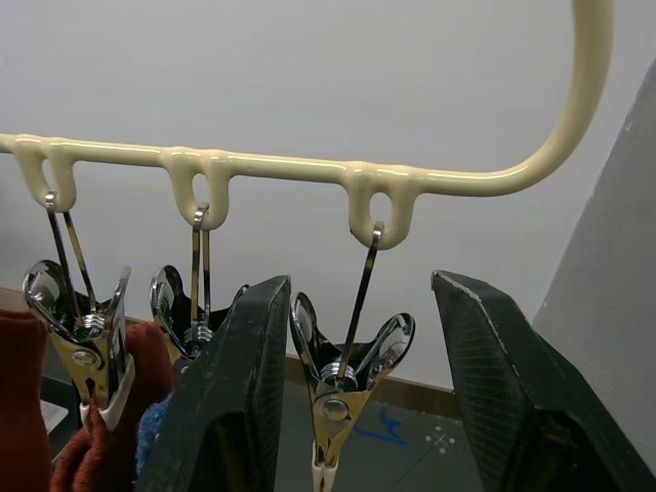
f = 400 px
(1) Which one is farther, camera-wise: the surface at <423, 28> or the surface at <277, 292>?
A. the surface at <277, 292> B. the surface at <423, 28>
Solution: B
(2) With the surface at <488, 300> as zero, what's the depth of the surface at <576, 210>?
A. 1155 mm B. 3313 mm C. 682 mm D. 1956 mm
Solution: C
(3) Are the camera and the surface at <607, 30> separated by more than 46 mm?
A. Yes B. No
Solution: A
